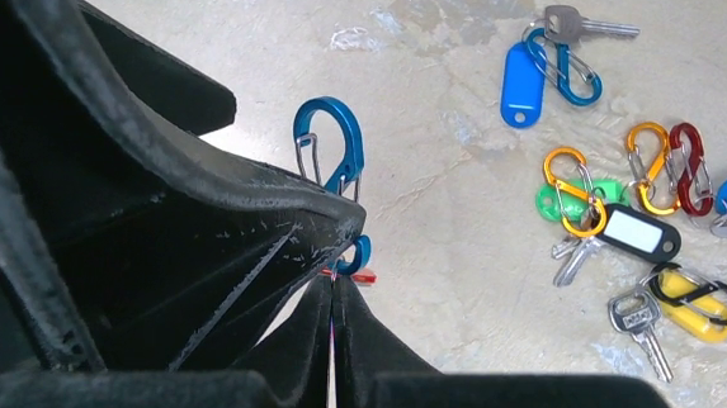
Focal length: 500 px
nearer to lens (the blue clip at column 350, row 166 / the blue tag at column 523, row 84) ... The blue clip.
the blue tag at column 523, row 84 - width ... 2.2cm.
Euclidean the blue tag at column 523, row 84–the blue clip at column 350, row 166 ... 18.3cm.
